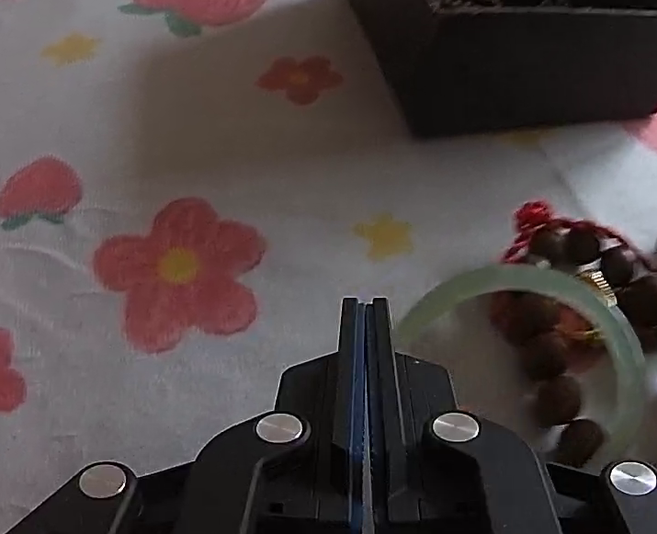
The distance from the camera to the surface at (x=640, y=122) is 221 mm.
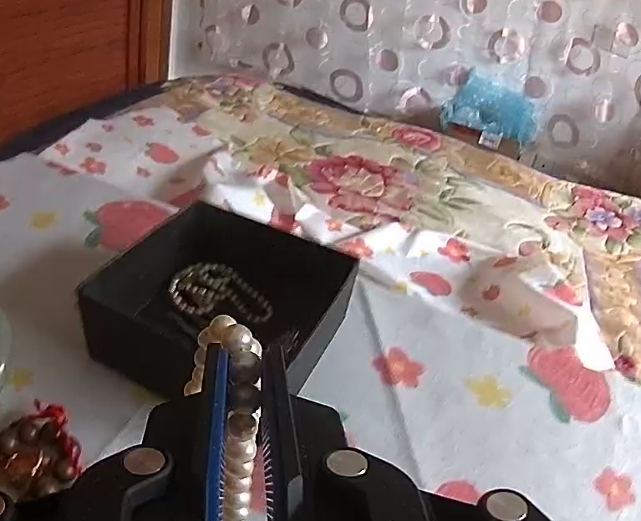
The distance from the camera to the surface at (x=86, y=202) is 431 mm.
